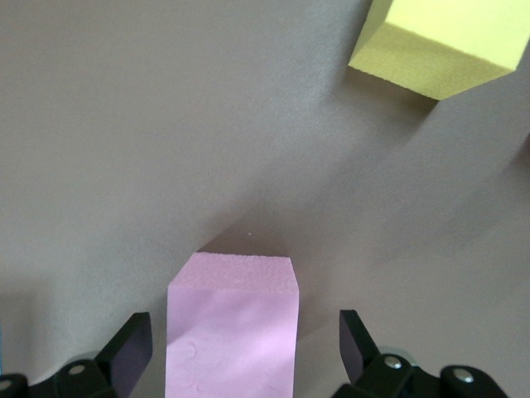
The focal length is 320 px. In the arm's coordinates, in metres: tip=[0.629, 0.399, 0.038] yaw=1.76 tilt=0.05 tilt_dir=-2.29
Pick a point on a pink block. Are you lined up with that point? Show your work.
Pink block: at (233, 304)
Spot straight below the gripper: (245, 317)
Offset right in the picture ≈ -0.004 m
Offset up in the picture ≈ 0.014 m
Picture right, in the arm's axes = (cos(yaw), sin(yaw)) = (cos(1.76), sin(1.76)) = (-0.188, 0.982)
Picture up, in the arm's axes = (-sin(yaw), cos(yaw)) = (-0.982, -0.188)
Move = offset right * picture right + offset up * picture up = -0.004 * (-0.188, 0.982) + 0.014 * (-0.982, -0.188) = (-0.013, -0.007) m
Target = tip + move = (0.629, 0.399) + (-0.013, -0.007) = (0.616, 0.392) m
Distance to move = sqrt((-0.013)^2 + (-0.007)^2) = 0.015 m
Lined up (within 0.02 m)? 0.015 < 0.02, so yes
